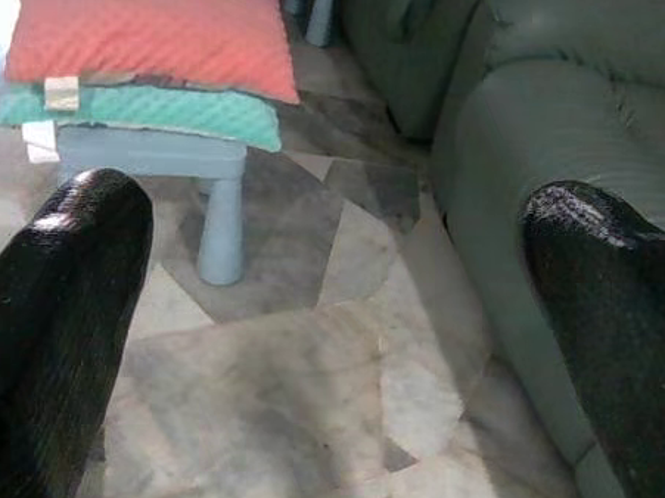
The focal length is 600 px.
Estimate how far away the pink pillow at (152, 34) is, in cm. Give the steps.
Real span ≈ 41.2 cm
Edge pixels: (16, 24), (288, 44)
Span in the image = sqrt((288 - 16)^2 + (44 - 24)^2) = 273 px
Depth = focal length * real span / span in the image = 600 * 41.2 / 273 = 90.5 cm
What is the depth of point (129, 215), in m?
0.094
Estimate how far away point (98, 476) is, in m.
0.818
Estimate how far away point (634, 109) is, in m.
1.037
